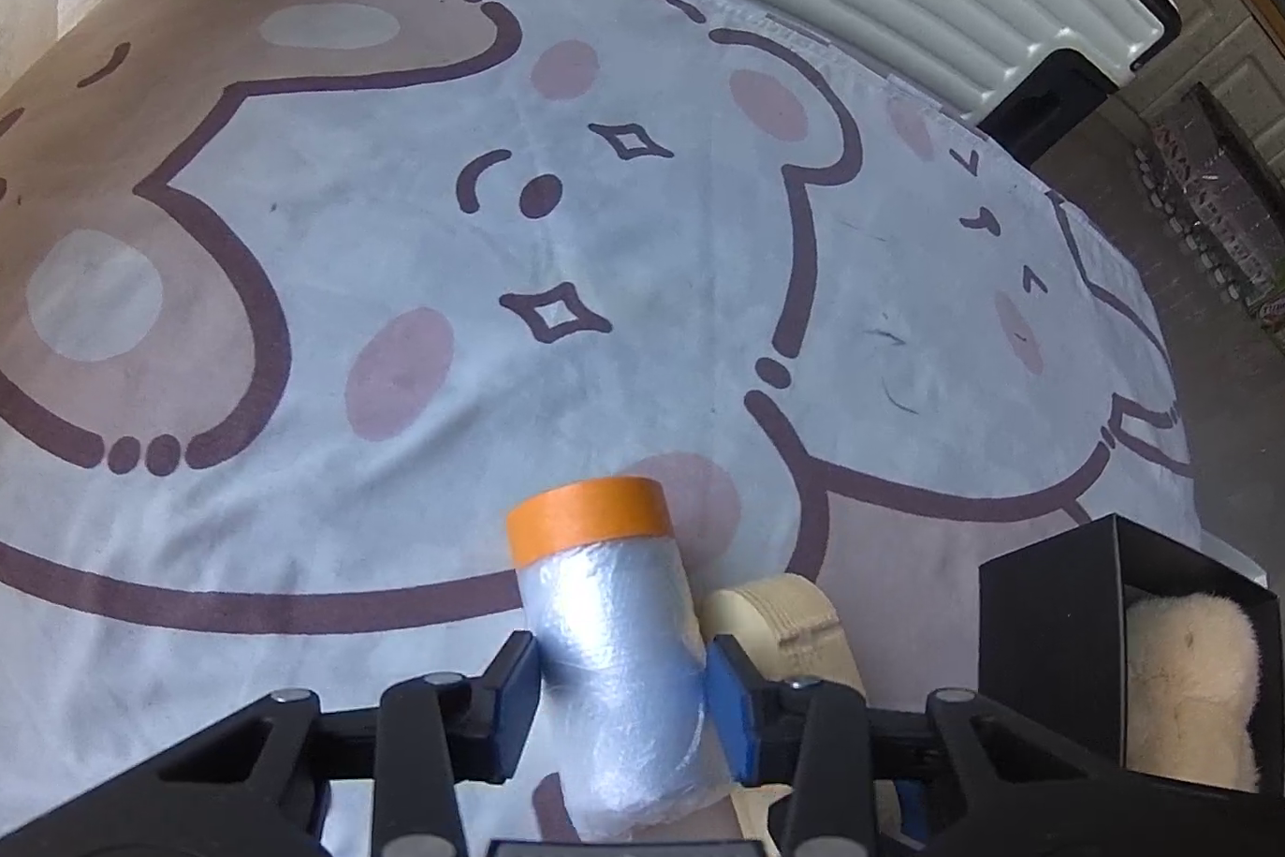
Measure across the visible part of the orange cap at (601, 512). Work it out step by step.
True span ~ 3.7 cm
Edges: (507, 534), (664, 499)
Apparent span = sqrt((664 - 507)**2 + (534 - 499)**2) = 161 px
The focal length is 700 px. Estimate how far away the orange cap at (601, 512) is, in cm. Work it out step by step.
Distance from the camera = focal length * true span / apparent span = 700 * 3.7 / 161 = 16.1 cm
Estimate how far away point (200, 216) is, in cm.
20.4
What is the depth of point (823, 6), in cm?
33.6
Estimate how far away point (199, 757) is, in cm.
7.4
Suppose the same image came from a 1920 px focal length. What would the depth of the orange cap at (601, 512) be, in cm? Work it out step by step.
Distance from the camera = focal length * true span / apparent span = 1920 * 3.7 / 161 = 44.1 cm
